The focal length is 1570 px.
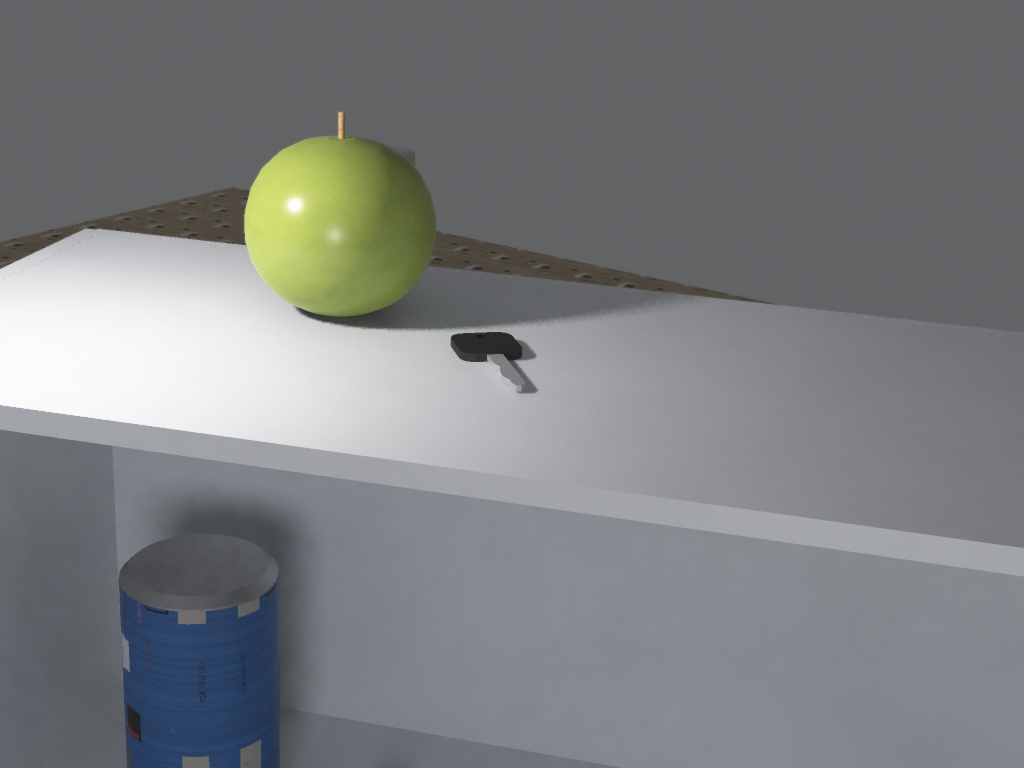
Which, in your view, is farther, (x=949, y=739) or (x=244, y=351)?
(x=949, y=739)

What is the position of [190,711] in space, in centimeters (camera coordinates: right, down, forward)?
(-13.2, 13.5, 64.5)

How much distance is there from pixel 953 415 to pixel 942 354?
0.068 meters

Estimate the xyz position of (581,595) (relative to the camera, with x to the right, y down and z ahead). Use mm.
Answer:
(32, 97, 722)

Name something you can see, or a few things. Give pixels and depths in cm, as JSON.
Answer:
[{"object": "key", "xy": [492, 353], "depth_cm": 57.4}]

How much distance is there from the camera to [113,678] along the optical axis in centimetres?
79.0

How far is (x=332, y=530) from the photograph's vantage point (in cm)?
74.2

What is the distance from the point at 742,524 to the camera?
463 millimetres

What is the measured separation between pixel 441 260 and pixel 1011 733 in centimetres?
523.1

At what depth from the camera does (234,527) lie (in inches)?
29.71

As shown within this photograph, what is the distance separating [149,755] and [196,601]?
78 mm

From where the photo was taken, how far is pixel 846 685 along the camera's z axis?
0.704m

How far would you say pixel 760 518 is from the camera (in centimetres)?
46.1

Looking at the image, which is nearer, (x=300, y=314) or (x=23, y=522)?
(x=300, y=314)

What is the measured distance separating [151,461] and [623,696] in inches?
9.90

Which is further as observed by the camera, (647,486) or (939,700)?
(939,700)

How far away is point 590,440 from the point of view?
0.506 m

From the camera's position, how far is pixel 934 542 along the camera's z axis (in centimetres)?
45.0
